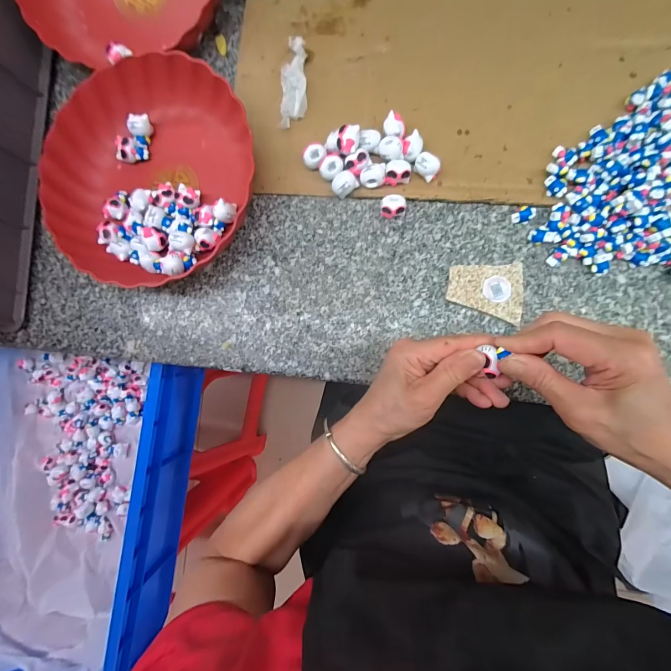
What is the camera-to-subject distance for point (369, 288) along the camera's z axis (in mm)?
352

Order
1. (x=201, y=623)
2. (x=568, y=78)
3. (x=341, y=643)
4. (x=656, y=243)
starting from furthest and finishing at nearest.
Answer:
(x=568, y=78), (x=656, y=243), (x=201, y=623), (x=341, y=643)

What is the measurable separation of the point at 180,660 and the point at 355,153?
1.368ft

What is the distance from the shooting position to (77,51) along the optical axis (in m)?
0.39

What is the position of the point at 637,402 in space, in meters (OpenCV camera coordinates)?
(0.177, 0.039, 0.190)

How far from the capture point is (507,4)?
339 millimetres

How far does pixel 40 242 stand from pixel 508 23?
1.947ft

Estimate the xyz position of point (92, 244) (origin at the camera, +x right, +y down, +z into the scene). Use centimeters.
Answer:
(-27.7, -10.3, 37.0)

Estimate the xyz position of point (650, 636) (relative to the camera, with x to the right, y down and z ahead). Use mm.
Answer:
(166, 159, 172)

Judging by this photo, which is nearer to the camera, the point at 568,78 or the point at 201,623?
the point at 201,623

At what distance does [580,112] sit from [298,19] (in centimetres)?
32.5

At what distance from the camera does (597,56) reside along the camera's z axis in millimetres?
329

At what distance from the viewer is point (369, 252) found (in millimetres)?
354

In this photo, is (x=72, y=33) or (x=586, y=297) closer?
(x=586, y=297)

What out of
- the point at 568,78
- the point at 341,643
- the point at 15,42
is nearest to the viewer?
the point at 341,643

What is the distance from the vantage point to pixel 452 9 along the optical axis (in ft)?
1.13

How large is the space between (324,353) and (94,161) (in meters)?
0.36

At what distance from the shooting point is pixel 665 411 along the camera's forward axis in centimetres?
19.1

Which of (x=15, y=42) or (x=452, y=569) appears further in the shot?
(x=15, y=42)

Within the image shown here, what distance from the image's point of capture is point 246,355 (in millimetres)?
367

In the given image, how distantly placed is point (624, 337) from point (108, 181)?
535 mm

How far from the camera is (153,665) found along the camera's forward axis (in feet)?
0.64

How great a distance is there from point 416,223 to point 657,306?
24.2 cm
